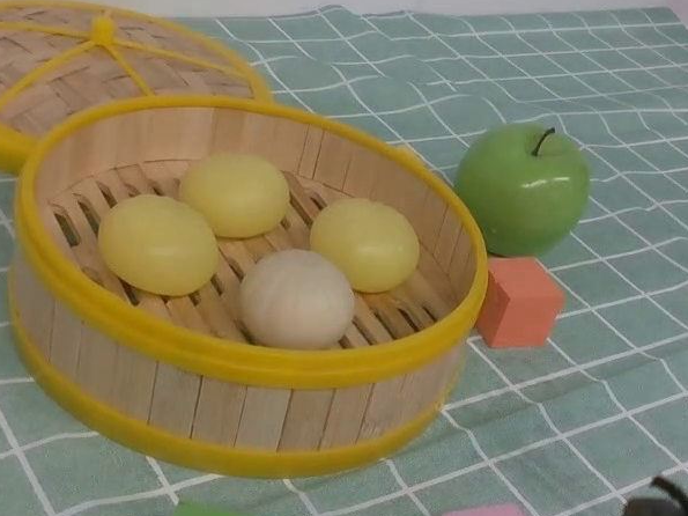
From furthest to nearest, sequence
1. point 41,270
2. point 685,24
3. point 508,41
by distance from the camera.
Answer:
point 685,24 → point 508,41 → point 41,270

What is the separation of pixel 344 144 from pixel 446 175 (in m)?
0.15

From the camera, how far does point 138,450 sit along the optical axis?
0.43 metres

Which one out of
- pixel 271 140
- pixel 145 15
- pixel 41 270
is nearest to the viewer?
pixel 41 270

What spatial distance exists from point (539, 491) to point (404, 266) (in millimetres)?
127

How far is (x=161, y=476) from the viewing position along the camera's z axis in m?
0.42

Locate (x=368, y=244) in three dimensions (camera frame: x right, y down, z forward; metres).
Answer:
(0.012, -0.006, 0.503)

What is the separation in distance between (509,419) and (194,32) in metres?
0.41

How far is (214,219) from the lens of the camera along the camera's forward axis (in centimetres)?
51.0

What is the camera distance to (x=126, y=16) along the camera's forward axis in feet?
2.52

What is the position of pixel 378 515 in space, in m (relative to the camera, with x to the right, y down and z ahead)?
(0.014, 0.108, 0.431)

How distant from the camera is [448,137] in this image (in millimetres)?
765

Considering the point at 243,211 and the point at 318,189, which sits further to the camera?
the point at 318,189

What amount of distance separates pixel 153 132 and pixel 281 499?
0.23 m

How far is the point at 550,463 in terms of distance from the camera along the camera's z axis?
47.7 centimetres

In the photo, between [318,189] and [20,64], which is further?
[20,64]

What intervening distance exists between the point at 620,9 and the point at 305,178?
0.65 metres

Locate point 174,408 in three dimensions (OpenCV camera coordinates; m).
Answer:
(-0.068, 0.060, 0.415)

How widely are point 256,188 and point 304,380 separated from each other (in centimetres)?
13.7

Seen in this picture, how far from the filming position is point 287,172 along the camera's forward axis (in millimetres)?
593

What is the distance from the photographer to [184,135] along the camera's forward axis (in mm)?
571

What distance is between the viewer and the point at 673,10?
1.15 metres

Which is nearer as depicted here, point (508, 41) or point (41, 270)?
point (41, 270)
